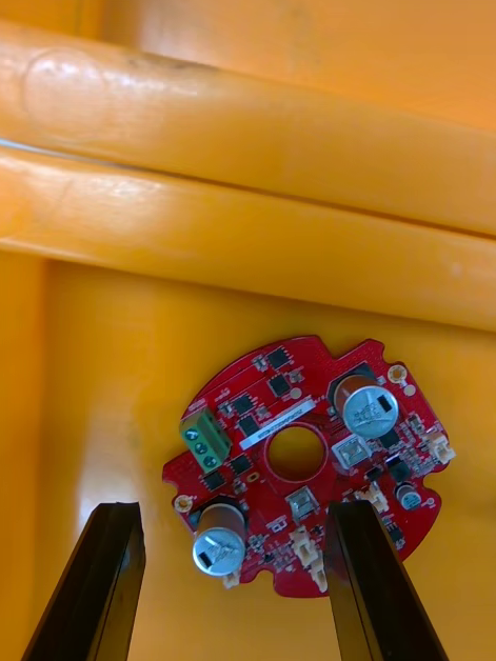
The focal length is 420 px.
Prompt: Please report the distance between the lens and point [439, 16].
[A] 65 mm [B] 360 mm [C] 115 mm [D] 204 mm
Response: C

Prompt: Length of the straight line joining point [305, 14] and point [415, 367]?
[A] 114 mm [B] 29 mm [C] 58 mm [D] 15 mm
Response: A

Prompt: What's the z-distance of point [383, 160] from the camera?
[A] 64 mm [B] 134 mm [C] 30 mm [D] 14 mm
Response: A

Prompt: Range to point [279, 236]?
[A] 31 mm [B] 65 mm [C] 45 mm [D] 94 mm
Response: B

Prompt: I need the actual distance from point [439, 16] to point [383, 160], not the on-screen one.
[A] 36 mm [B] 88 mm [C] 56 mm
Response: B

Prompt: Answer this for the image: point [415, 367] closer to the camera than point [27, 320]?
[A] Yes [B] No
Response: B

